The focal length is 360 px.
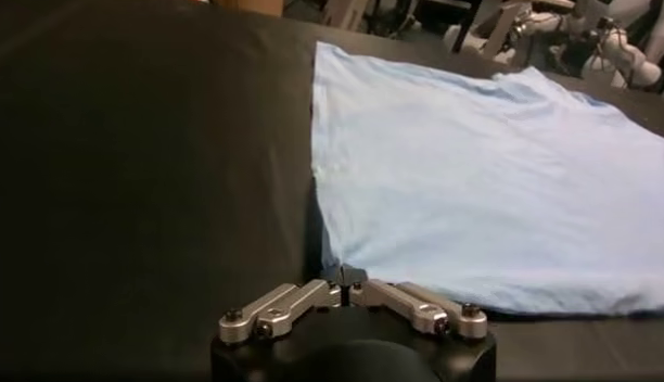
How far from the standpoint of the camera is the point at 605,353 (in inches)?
10.16

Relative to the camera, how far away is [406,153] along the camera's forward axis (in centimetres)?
37.4

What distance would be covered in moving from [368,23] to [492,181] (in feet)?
6.935

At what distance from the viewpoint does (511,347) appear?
0.802 ft

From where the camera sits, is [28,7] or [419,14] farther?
[419,14]

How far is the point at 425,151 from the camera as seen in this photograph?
15.13 inches

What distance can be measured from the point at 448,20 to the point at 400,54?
3.576 meters

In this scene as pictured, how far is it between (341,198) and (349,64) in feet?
0.895

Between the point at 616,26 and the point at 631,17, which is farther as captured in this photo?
the point at 631,17

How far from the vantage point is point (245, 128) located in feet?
1.170

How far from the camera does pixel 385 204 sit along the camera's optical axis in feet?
1.008

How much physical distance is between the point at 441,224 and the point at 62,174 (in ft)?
0.989

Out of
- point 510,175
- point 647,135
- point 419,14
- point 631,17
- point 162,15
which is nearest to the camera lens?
point 510,175

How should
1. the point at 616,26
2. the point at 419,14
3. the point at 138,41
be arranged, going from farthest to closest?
the point at 419,14 → the point at 616,26 → the point at 138,41

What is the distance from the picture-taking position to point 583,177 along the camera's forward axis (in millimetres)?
418

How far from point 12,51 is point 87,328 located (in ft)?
1.121

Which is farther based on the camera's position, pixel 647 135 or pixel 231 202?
pixel 647 135

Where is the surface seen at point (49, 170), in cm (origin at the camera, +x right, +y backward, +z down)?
(-21.4, -26.4, -1.5)

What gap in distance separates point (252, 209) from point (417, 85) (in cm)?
33.7

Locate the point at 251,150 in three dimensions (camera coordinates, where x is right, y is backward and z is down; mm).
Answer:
(-76, -334, -38)

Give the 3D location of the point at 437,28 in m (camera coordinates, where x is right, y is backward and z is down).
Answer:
(1.104, -3.703, -1.692)

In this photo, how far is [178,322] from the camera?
0.207m

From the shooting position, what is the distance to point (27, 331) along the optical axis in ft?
0.611
